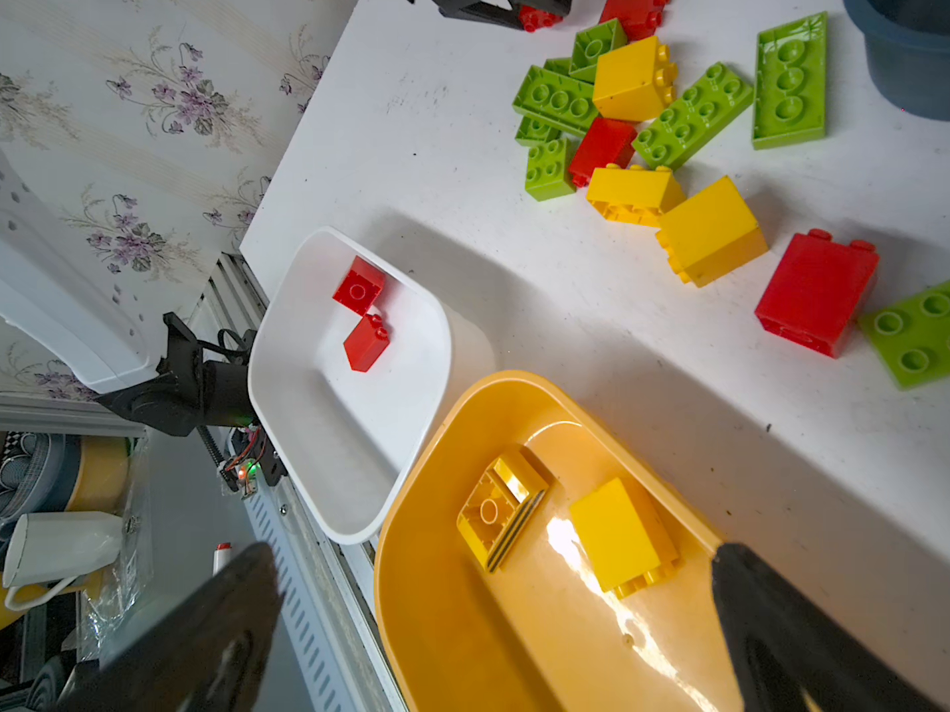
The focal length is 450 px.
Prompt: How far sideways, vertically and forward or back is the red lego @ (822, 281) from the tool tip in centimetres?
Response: Right: 14.0 cm, up: 1.3 cm and forward: 10.9 cm

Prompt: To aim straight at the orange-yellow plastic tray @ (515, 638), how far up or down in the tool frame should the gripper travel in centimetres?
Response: Down: 19.1 cm

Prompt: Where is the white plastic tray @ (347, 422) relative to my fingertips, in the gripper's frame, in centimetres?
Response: Left: 12.6 cm, down: 18.0 cm and forward: 25.8 cm

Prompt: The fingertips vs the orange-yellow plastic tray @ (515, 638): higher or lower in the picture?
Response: Higher

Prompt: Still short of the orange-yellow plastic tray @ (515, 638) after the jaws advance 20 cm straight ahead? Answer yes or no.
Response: No

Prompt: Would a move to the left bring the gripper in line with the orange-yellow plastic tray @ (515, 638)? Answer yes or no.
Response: No

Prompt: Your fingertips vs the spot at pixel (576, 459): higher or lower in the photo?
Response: Lower

